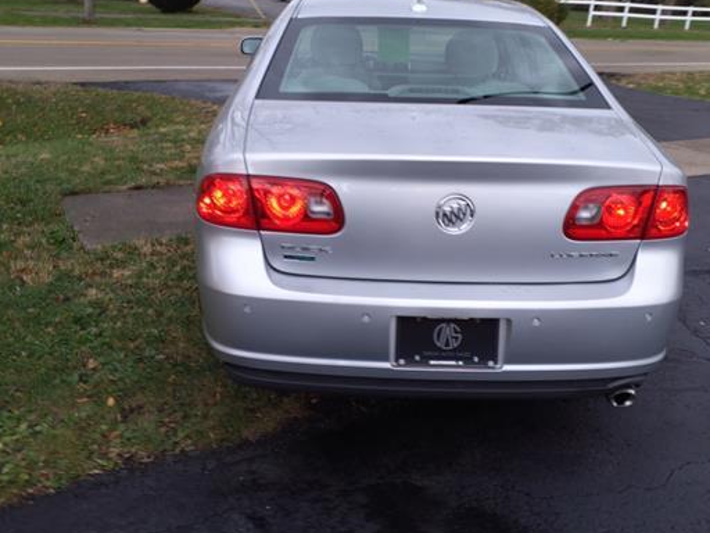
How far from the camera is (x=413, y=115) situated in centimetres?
323

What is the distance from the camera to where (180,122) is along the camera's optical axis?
390 inches

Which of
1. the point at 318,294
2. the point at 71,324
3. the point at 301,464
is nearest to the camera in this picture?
the point at 318,294

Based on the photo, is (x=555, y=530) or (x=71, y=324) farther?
(x=71, y=324)

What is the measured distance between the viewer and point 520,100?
11.6 ft

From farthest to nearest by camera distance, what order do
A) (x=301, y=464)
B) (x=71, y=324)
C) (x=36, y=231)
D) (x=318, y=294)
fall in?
1. (x=36, y=231)
2. (x=71, y=324)
3. (x=301, y=464)
4. (x=318, y=294)

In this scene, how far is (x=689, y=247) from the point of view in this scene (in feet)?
19.8

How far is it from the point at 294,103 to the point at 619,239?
133 centimetres

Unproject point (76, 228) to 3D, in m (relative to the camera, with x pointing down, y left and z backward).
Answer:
(-0.24, 1.76, -5.55)

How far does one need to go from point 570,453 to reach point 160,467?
161cm

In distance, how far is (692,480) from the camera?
334 centimetres

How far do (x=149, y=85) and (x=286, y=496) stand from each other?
35.0 feet

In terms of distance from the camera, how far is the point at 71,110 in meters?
10.6

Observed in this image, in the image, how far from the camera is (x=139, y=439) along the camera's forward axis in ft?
11.2

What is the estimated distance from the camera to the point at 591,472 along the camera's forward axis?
3370 mm

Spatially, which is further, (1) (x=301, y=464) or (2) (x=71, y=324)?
(2) (x=71, y=324)

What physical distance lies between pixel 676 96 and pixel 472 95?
39.6ft

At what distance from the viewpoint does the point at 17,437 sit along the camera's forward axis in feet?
10.9

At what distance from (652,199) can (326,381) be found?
1.26 meters

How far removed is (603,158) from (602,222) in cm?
21

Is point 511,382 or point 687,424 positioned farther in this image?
point 687,424

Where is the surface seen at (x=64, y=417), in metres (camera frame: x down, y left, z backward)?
(0.59, 1.15, -3.48)

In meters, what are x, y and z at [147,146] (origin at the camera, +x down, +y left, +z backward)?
(-1.10, 1.90, -8.01)
